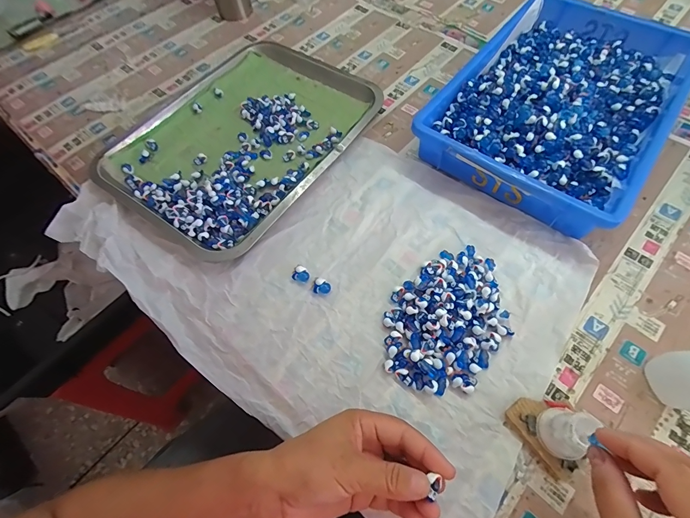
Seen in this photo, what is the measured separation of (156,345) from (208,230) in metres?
0.810

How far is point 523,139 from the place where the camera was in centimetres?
39.5

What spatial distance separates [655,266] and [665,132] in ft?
0.496

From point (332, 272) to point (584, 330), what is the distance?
10.45 inches

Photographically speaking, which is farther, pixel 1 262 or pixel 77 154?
pixel 1 262

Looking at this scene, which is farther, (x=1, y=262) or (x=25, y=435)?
(x=25, y=435)

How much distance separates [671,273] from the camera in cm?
36.4

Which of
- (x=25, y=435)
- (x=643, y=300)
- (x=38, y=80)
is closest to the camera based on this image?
(x=643, y=300)

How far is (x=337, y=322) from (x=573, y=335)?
23.8 centimetres

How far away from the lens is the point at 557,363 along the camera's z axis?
12.85 inches

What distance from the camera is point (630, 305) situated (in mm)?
351

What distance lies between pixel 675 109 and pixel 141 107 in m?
0.727

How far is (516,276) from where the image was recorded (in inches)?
14.57

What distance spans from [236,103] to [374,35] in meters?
0.271

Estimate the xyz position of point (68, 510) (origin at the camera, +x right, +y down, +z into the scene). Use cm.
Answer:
(-22.4, 20.3, 27.4)

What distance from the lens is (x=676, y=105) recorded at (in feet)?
1.300

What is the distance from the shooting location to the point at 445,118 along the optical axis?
1.417 feet

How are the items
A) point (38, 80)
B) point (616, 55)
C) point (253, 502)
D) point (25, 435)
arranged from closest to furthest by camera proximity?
point (253, 502)
point (616, 55)
point (38, 80)
point (25, 435)

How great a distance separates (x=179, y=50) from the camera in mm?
582

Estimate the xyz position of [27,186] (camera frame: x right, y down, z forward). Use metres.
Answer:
(-0.786, -0.180, 0.839)

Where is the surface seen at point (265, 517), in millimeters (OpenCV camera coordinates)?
(-58, 190, 248)

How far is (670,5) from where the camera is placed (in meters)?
0.583

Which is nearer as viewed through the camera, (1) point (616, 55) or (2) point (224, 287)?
(2) point (224, 287)
